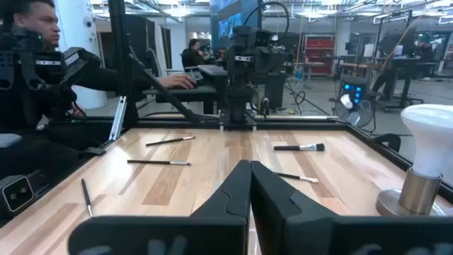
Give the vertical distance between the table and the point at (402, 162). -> about 1.6 centimetres
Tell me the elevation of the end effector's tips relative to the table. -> about 20.5 centimetres
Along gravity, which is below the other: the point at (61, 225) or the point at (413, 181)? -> the point at (61, 225)
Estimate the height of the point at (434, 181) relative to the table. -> about 7.8 centimetres
